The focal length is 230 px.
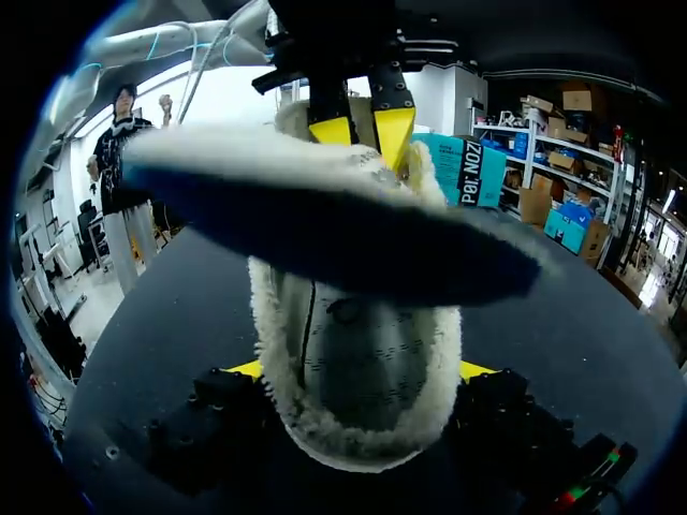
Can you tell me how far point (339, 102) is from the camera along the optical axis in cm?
8.9

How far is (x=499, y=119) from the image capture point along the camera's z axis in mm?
2222

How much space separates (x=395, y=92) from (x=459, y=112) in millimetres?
3883

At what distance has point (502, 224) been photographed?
0.37 metres

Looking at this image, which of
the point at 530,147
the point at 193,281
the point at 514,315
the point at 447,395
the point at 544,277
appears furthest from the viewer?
the point at 530,147

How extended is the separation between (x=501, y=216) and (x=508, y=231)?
0.392ft

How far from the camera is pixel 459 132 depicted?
9.193 ft

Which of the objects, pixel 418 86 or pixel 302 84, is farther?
pixel 418 86

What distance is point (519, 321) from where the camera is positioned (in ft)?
0.47

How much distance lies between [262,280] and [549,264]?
344 millimetres

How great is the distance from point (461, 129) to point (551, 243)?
11.651 feet

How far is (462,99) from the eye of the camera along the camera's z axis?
8.217 ft

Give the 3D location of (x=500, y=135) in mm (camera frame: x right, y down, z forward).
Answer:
(2033, -1984, 2299)

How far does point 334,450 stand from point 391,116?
13.9 centimetres

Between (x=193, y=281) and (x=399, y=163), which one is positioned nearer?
(x=399, y=163)

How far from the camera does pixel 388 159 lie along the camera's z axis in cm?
9.1

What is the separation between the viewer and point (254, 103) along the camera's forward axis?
6.282 ft

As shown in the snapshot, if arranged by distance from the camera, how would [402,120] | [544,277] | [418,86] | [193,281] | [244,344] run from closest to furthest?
[402,120] → [244,344] → [193,281] → [544,277] → [418,86]

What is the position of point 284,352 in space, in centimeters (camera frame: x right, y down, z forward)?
(-2.6, 2.8, 7.3)

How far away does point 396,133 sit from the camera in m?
0.09

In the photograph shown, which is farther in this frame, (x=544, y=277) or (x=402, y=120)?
(x=544, y=277)

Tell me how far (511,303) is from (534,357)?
6.2cm

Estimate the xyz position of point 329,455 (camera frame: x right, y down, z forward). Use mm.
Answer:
(-11, 65, 61)
